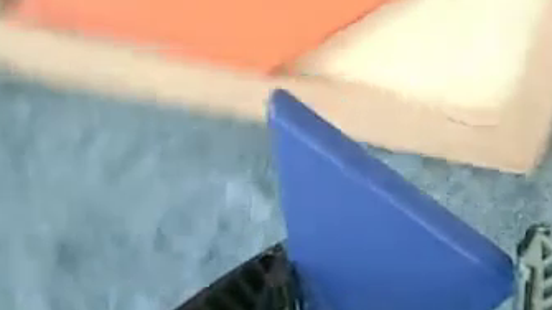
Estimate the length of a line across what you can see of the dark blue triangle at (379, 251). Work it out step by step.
True span ≈ 2.9 cm
Endpoints: (295, 267), (478, 233)
Span in the image = √((478 - 295)² + (267 - 233)²) = 186 px
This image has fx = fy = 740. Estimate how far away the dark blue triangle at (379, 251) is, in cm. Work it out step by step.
Depth = focal length · true span / span in the image = 740 · 2.9 / 186 = 11.5 cm
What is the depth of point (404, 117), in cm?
14.6
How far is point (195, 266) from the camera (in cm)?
17.0
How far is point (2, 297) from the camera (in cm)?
17.5
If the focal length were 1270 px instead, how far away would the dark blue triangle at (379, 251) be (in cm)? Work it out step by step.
Depth = focal length · true span / span in the image = 1270 · 2.9 / 186 = 19.8 cm
